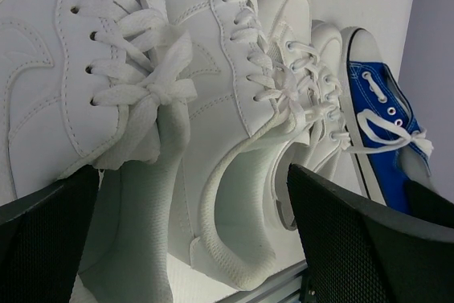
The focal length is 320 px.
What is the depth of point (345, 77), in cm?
38.9
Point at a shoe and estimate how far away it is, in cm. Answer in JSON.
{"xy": [391, 149], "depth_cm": 38.0}
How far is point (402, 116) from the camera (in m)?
0.379
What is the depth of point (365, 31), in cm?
40.7
